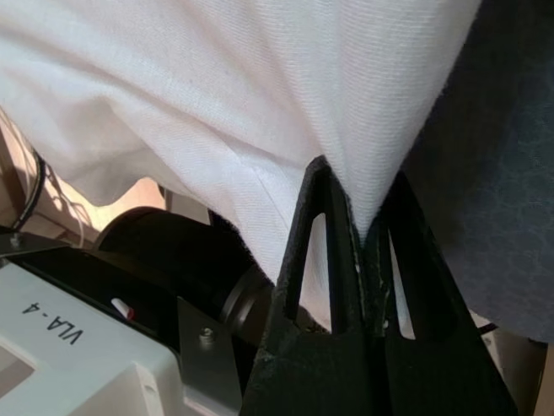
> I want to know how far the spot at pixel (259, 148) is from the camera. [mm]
Depth: 160mm.
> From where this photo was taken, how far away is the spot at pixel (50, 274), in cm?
I'd estimate 43.7cm.
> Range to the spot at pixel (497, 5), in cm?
About 11.2cm.
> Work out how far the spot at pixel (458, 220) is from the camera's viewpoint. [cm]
That's 15.3cm.
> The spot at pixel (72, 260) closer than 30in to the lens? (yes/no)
Yes.
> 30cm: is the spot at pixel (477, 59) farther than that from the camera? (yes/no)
No.
